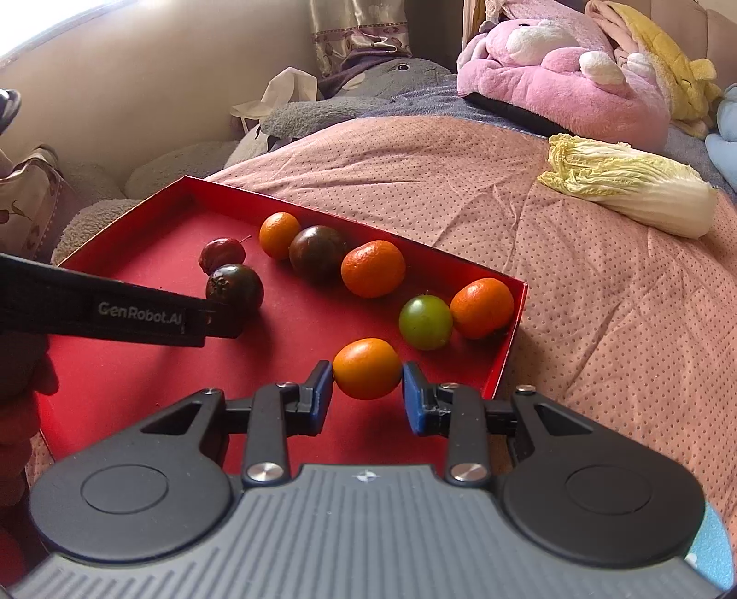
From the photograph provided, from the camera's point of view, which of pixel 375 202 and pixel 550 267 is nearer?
pixel 550 267

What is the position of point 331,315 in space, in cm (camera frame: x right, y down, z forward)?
(-2.3, 1.7, 21.8)

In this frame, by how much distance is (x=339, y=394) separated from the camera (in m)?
0.179

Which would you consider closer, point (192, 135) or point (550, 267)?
point (550, 267)

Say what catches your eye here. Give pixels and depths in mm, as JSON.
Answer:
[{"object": "dark tomato", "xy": [234, 288], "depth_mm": 193}, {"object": "green tomato", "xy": [425, 321], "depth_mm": 185}, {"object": "red tray", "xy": [152, 217], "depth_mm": 291}, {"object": "orange fruit", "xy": [367, 369], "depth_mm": 132}, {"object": "napa cabbage", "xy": [636, 189], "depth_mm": 254}]

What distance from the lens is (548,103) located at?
36.4 centimetres

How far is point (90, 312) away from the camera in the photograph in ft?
0.269

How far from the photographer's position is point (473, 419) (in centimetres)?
7.6

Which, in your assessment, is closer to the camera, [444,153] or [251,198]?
[251,198]

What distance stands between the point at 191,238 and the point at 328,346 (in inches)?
6.95

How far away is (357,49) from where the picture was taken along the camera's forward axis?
1154 millimetres

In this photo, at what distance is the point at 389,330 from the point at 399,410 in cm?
5.3

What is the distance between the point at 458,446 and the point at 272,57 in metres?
1.495

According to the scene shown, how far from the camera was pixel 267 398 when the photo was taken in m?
0.086

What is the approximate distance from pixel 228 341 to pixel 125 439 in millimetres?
152

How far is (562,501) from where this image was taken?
0.043 m

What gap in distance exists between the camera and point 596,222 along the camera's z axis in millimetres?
263

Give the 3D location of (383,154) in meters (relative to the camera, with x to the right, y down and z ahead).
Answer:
(0.018, -0.151, 0.369)
